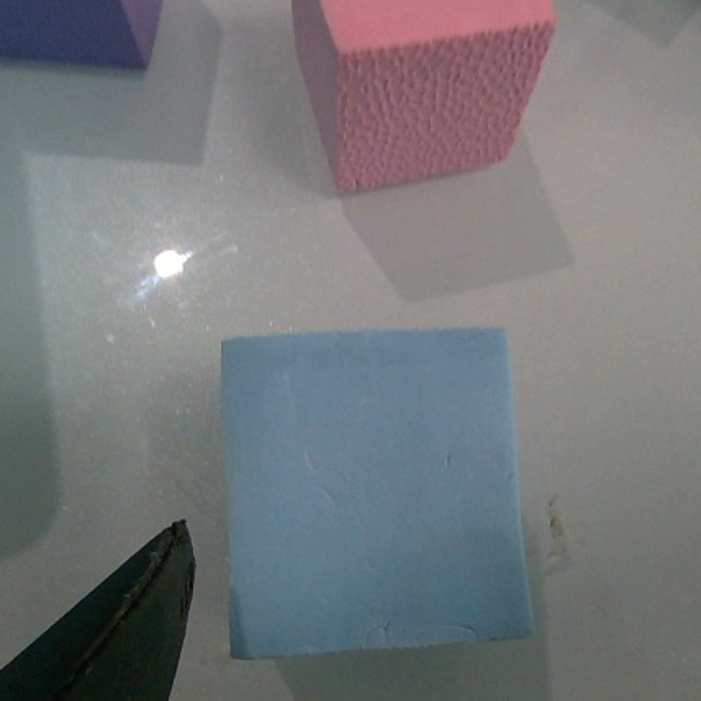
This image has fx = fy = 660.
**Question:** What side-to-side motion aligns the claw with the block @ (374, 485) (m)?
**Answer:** Left by 0.010 meters

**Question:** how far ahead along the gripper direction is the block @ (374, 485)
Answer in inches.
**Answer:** Approximately 0.8 inches

